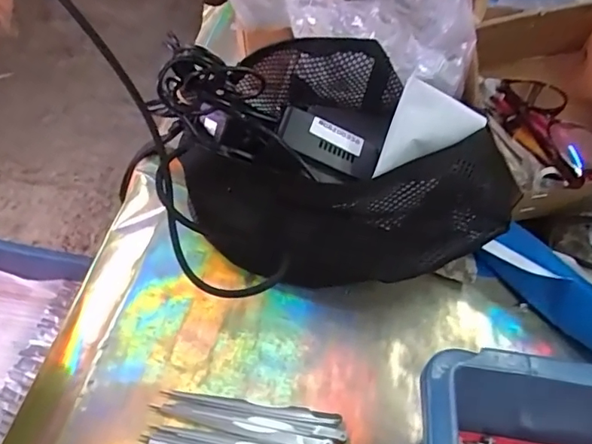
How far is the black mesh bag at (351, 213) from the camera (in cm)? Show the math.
Endpoints: (182, 162), (505, 162)
Physical span: about 24.0 cm
Apparent span = 505 - 182 = 323 px
Focal length: about 530 px
Distance from the camera = focal length * physical span / apparent span = 530 * 24.0 / 323 = 39.4 cm
